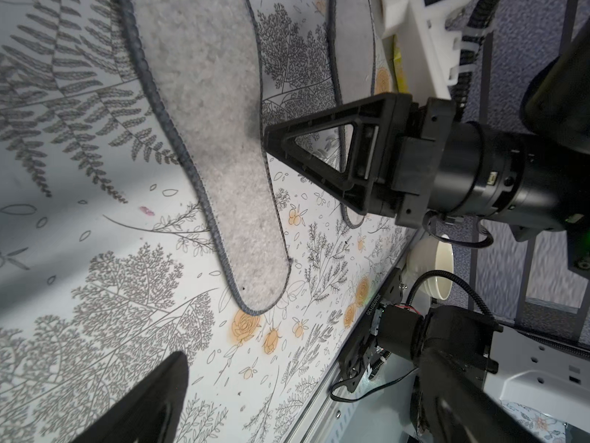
### If you measured straight from pixel x=405, y=180 to pixel x=213, y=215 with a ruler, what would you get? No need to be exact.
Estimated: 12 cm.

### From the camera's point of view, which is nearer: pixel x=405, y=180 or pixel x=213, y=215?
The nearer one is pixel x=405, y=180.

### Camera-to-pixel x=352, y=120 range? No need to be exact.
Its depth is about 15 cm.

### Can you tell me which is farther away, pixel x=560, y=145 or pixel x=587, y=291?
Pixel x=587, y=291 is the farther one.

